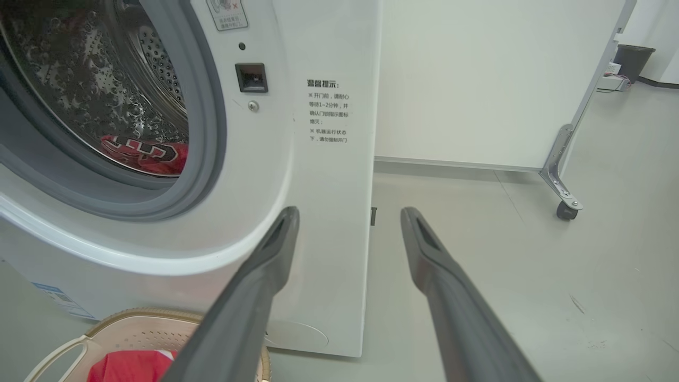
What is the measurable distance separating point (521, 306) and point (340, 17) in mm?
604

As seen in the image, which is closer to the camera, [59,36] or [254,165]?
[254,165]

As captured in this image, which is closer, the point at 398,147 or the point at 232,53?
the point at 232,53

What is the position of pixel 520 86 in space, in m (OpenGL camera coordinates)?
(0.470, 0.273, -0.659)

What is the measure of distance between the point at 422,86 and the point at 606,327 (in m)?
0.65

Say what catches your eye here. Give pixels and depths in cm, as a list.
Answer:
- wheeled white panel (477, 79): 66.6 cm

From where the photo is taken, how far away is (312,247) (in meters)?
0.26

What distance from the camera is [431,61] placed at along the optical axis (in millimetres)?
655

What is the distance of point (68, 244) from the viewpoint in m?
0.32

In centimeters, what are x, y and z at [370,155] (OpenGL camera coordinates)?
(2.3, 2.6, -19.1)

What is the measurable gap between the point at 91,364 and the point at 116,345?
0.03m

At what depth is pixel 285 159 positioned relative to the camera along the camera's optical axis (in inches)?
8.29

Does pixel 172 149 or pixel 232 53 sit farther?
pixel 172 149

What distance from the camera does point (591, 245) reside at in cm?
62.8

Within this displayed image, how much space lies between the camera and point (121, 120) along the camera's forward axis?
0.46 m

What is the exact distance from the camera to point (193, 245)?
0.30 meters

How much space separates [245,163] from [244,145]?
0.02m

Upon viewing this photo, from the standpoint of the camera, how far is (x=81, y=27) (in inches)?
15.88
